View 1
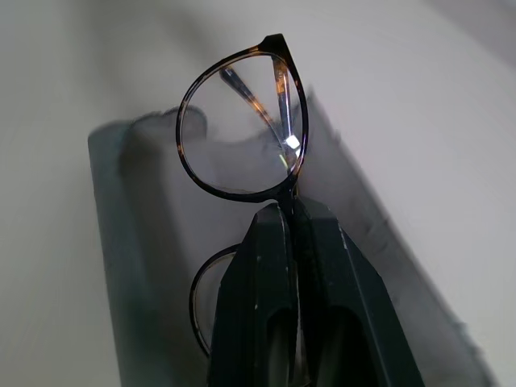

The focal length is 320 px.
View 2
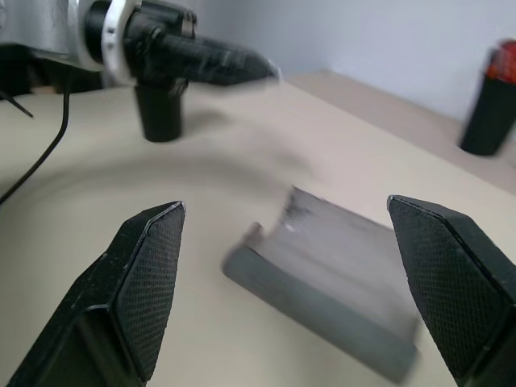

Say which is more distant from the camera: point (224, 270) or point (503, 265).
Farther: point (224, 270)
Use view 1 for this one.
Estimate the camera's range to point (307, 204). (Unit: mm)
I'd estimate 86 mm.
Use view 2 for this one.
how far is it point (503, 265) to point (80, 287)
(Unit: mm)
Roughly 81 mm.
